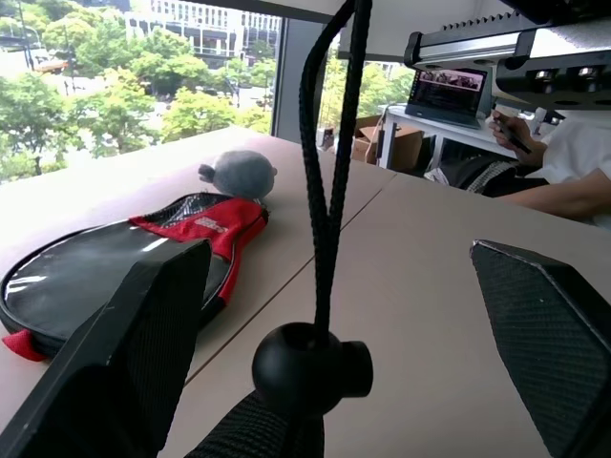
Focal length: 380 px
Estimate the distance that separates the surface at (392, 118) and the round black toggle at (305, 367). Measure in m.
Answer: 1.325 metres
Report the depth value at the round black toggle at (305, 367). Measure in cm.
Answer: 8.5 centimetres
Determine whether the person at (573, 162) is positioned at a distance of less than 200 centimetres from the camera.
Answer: yes
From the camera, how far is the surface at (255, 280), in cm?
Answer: 35.8 centimetres
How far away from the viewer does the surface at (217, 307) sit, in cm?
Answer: 30.8 centimetres
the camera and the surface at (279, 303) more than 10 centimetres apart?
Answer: yes
